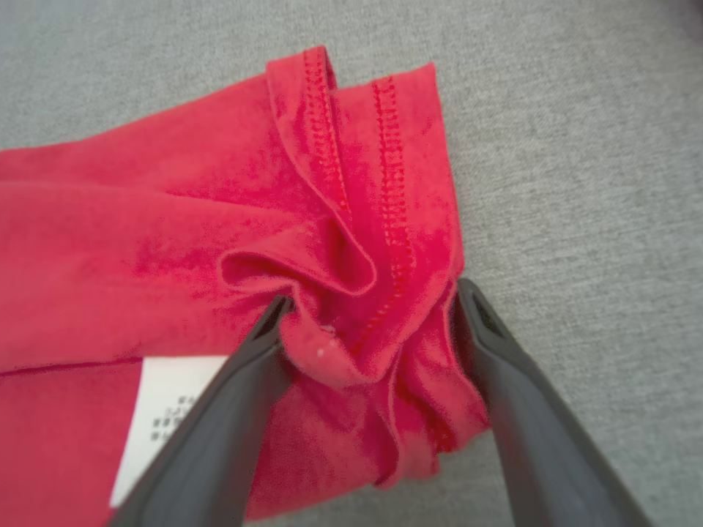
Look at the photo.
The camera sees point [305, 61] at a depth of 10.6 centimeters.
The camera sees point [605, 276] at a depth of 8.9 centimeters.
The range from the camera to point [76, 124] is 14.5 centimeters.
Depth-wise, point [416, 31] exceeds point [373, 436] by 4.0 centimeters.
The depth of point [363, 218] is 9.6 centimeters.
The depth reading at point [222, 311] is 9.7 centimeters.
